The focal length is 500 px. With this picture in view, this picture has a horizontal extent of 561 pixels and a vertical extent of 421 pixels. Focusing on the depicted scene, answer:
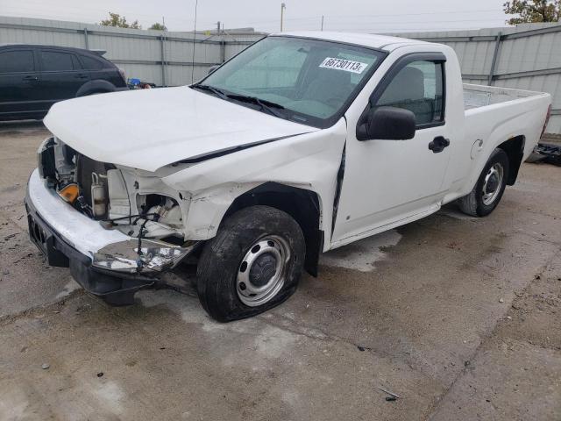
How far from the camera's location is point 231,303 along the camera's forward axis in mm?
3223

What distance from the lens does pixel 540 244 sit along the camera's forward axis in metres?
5.16

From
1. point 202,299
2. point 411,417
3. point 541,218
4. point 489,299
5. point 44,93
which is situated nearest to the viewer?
point 411,417

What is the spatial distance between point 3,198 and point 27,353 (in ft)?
10.2

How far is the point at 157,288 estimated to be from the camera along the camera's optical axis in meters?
3.20

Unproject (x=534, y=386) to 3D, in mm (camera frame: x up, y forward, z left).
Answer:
(-1038, 2953, -1499)

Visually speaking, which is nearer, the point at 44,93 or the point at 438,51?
the point at 438,51

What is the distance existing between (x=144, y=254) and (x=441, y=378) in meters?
1.88

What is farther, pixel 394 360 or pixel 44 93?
pixel 44 93

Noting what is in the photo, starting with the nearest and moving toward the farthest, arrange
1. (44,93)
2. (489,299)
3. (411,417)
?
(411,417), (489,299), (44,93)

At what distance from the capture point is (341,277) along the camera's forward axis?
4.15 metres

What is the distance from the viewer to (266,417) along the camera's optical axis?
102 inches

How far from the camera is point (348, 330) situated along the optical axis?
3396 mm

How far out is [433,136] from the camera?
419cm

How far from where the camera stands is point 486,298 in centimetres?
398

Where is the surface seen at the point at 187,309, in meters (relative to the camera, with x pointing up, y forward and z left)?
(-0.70, 3.53, 0.66)

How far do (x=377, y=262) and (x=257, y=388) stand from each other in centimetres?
205

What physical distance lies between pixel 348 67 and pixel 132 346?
2.48m

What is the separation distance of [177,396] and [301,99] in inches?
86.9

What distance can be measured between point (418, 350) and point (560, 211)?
410 centimetres

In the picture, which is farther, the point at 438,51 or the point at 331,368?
the point at 438,51

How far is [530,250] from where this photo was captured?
16.4 ft

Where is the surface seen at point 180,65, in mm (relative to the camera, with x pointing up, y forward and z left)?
(4842, 16688, 3350)
